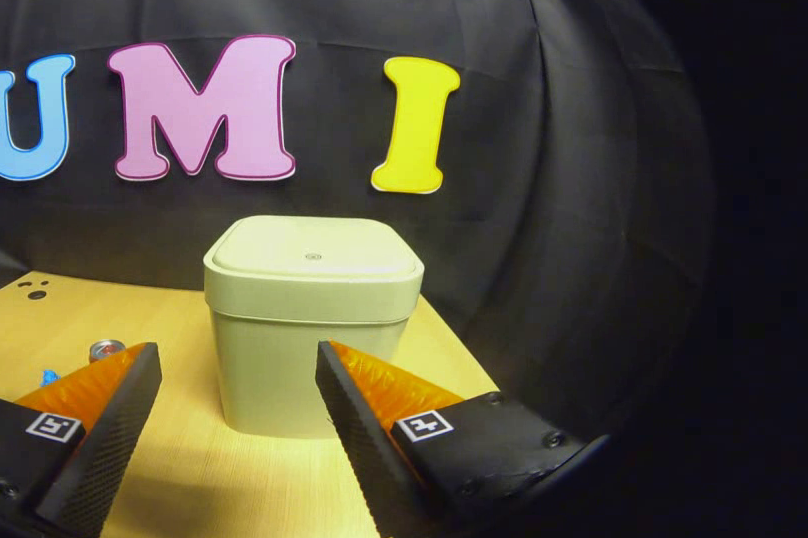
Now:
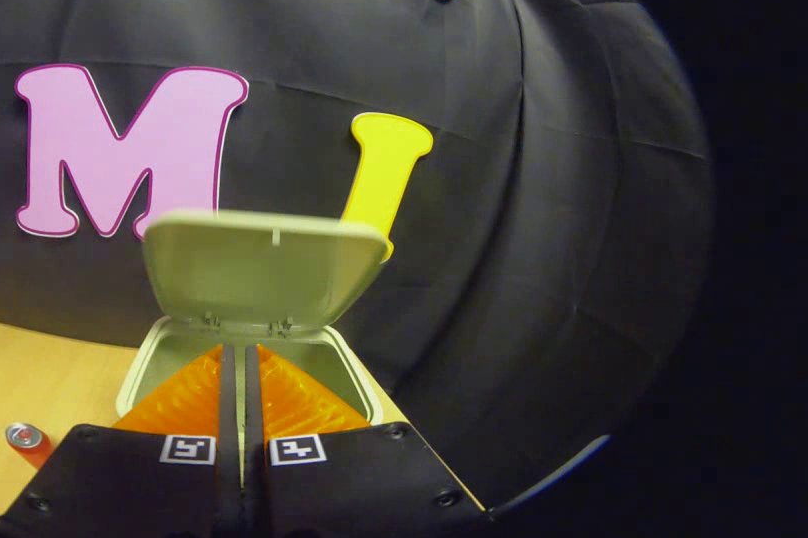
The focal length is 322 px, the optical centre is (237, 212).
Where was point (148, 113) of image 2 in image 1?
[219, 73]
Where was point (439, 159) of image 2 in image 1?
[469, 95]
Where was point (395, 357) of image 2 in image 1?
[462, 297]
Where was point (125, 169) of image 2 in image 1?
[205, 117]
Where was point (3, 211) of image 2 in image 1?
[100, 166]
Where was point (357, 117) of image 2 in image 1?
[388, 61]
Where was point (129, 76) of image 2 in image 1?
[199, 47]
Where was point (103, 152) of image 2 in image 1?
[186, 106]
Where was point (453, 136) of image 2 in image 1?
[478, 74]
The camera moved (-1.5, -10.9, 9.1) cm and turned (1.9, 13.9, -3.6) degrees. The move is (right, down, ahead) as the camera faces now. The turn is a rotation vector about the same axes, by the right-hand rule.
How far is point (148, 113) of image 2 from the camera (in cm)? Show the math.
In image 1: (219, 73)
Lens distortion: too large to triangulate
Depth ≈ 41.3 cm
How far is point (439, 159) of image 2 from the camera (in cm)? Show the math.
In image 1: (469, 95)
Lens distortion: too large to triangulate
Depth ≈ 48.1 cm
